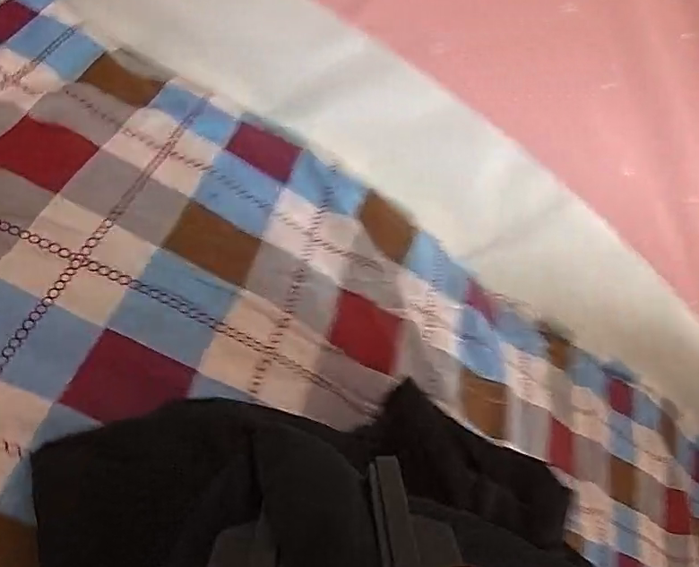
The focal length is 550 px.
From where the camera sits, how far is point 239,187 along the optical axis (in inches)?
18.83

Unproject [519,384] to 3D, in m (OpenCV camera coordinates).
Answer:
(0.191, 0.111, 0.595)

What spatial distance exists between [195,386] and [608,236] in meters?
0.510

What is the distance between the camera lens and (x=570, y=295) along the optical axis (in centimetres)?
68.1

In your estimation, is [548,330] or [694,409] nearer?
[548,330]

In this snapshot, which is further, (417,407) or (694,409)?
(694,409)

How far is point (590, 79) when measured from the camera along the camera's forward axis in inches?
20.16

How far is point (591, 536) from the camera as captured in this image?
53.8cm

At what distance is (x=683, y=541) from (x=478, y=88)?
0.687 metres

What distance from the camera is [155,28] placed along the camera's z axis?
0.506 metres

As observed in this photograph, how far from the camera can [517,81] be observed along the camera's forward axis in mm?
525

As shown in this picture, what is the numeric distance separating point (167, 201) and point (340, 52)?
0.784 ft

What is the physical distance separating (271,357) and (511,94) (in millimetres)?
361

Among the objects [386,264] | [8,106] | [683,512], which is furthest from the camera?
[683,512]

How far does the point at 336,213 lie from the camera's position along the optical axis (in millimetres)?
544

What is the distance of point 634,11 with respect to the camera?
0.459 m

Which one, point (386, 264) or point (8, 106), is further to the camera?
point (386, 264)

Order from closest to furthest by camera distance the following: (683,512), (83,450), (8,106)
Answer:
(83,450) < (8,106) < (683,512)

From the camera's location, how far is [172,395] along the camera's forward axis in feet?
1.129

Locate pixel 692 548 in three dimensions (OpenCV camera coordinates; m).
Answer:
(0.523, 0.381, 0.646)

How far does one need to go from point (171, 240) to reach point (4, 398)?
0.178m

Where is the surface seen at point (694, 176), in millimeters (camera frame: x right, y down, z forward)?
(407, -136, 555)

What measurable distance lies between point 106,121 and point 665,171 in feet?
1.909
